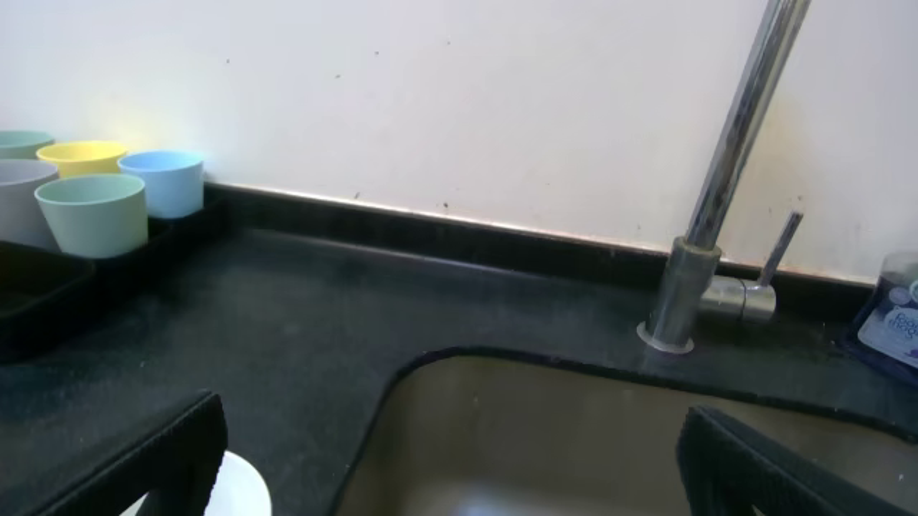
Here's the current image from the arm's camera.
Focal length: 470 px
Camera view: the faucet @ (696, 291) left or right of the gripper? right
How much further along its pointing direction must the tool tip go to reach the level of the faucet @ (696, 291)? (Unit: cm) 25.6
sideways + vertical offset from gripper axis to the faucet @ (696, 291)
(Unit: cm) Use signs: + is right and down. (19.1, 12.8)
